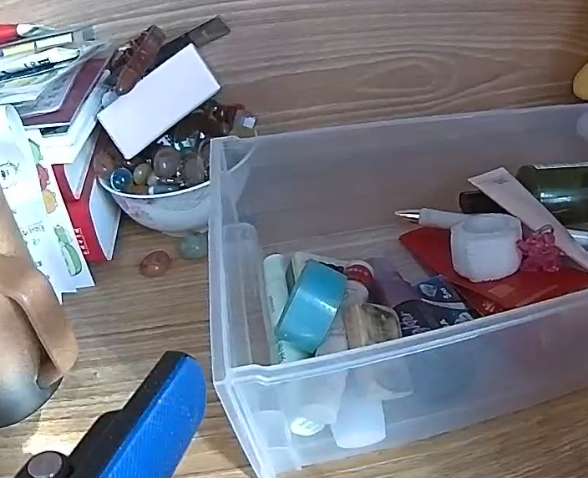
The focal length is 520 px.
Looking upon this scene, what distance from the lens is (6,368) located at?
209mm

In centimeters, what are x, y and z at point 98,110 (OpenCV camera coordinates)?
(-12.5, -7.6, 29.8)

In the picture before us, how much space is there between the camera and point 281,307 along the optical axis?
0.255 metres

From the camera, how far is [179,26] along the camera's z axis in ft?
1.094

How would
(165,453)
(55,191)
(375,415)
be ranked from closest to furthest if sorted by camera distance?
(165,453) → (375,415) → (55,191)

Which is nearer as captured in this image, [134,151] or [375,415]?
[375,415]

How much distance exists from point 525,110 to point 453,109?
0.116 m

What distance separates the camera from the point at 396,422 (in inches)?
7.44

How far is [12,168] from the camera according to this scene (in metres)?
0.239

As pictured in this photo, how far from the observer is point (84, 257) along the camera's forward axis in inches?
11.90

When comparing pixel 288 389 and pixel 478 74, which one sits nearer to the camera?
pixel 288 389

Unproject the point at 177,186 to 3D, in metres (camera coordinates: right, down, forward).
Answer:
(-0.069, -0.029, 0.295)

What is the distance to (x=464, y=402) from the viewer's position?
190 mm

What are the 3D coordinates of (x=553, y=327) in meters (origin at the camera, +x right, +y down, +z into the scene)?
(0.092, 0.034, 0.167)

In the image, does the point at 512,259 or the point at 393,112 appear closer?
the point at 512,259

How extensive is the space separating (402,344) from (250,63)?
26.3 cm

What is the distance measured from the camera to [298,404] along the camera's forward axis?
0.166 metres

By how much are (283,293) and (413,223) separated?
0.107 meters

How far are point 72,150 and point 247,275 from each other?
121 mm

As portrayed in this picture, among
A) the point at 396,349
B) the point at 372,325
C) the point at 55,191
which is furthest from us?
the point at 55,191

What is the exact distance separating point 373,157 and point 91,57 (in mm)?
181

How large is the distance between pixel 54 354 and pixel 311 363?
4.53 inches

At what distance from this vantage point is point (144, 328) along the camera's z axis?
280mm
